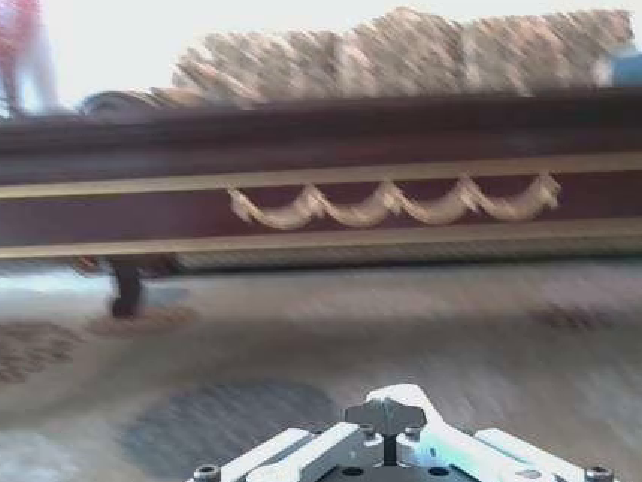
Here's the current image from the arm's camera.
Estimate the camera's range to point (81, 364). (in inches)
Along the camera's viewing axis, point (81, 364) is 50.5 in out.
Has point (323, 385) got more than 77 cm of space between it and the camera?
yep
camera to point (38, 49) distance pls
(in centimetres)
The camera is separated from point (38, 49) by 292.7 cm.
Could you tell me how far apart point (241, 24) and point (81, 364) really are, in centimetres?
The estimated distance from point (81, 364) to point (241, 24) is 199.6 cm.
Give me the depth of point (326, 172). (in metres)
Looking through the camera, point (326, 172) is about 0.825 m away.
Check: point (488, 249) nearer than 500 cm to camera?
yep
